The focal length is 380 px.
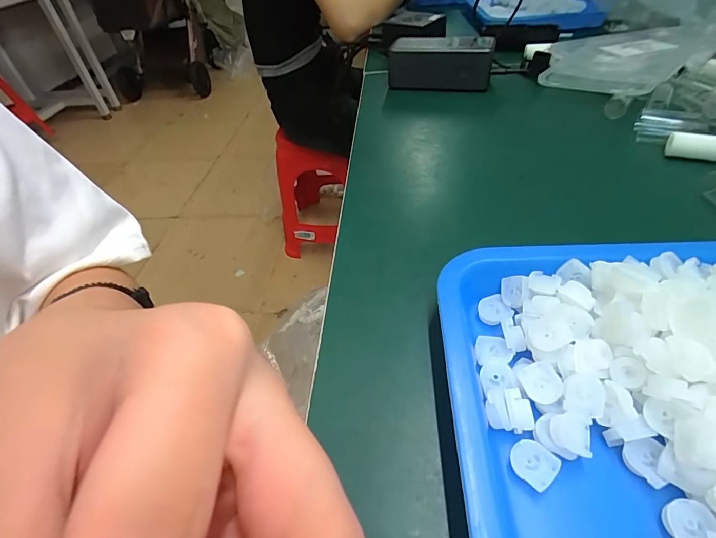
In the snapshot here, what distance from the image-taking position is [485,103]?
474mm

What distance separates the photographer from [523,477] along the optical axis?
0.166 meters

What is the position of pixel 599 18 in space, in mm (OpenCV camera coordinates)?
(421, -437, 666)

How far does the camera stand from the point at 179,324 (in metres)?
0.081

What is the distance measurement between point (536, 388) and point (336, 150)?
95.4 centimetres

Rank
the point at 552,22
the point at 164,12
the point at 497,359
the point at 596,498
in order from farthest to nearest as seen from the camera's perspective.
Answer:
the point at 164,12 > the point at 552,22 > the point at 497,359 > the point at 596,498

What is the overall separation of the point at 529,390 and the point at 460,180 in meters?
0.228

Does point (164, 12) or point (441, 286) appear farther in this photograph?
point (164, 12)

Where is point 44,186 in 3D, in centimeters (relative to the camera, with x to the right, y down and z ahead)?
(-20.5, -5.4, 25.0)

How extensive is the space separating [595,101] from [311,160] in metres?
0.847

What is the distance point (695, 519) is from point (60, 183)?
1.257 ft

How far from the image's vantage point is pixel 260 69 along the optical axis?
3.202ft

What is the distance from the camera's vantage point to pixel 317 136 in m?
1.045

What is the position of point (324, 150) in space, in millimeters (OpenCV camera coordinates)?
(-94, -331, 1068)

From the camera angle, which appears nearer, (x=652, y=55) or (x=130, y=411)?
(x=130, y=411)

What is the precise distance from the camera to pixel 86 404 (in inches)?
3.06

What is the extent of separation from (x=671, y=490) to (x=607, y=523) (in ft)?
0.097

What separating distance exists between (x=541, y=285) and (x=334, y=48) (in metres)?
0.941

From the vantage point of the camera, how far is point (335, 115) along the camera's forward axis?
1002 millimetres

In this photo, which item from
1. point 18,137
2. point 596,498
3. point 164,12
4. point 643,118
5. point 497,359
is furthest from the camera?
point 164,12

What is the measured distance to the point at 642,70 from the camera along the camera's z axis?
44.0 centimetres

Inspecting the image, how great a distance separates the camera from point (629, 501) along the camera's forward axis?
0.526ft

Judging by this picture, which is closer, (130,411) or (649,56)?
(130,411)
